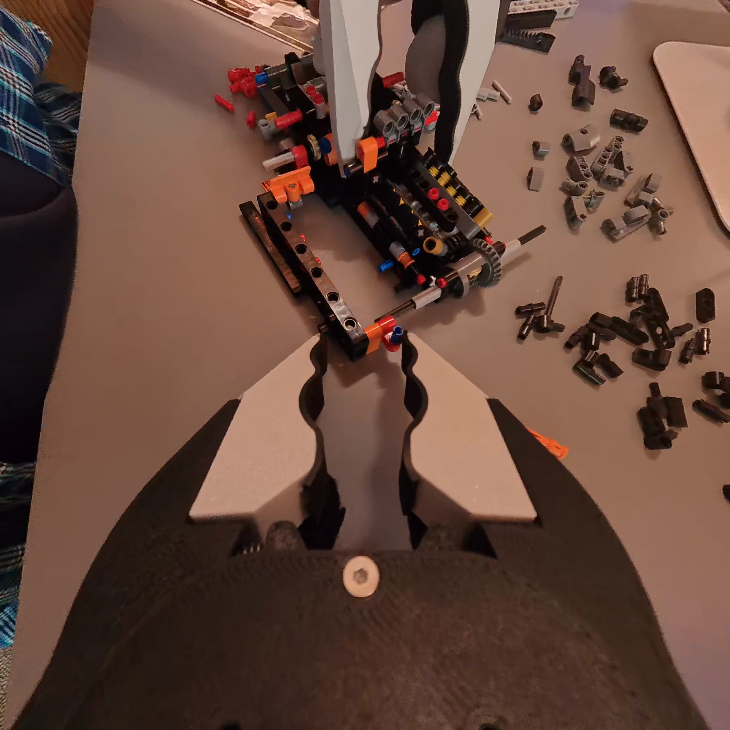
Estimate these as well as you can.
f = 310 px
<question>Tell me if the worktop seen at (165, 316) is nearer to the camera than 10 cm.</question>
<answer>No.</answer>
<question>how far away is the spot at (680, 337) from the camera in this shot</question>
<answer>Roughly 18.3 cm from the viewpoint.</answer>
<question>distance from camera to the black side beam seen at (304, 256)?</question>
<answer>The black side beam seen at (304, 256) sits about 15.8 cm away.</answer>
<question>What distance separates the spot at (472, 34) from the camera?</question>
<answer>Roughly 15.0 cm from the viewpoint.</answer>
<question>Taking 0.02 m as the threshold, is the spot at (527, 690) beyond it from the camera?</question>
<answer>Yes.</answer>
